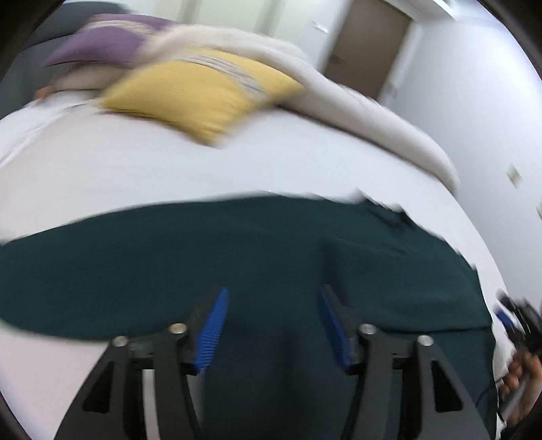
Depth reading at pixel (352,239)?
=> Around 0.244m.
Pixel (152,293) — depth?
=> Around 0.135m.
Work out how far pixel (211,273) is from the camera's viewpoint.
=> Around 0.164m.
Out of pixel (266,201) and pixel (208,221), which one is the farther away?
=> Pixel (266,201).
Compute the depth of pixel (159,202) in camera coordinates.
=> Around 0.210m.
